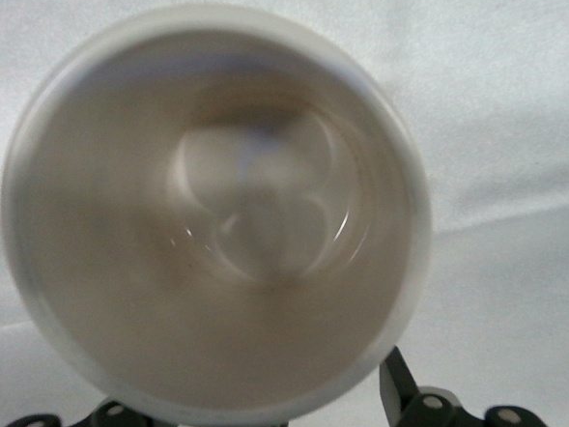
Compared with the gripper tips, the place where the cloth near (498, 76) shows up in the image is higher.
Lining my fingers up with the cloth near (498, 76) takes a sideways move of 9.0 cm right.
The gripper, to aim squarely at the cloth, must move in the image up.
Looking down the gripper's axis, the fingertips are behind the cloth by 0.6 cm.
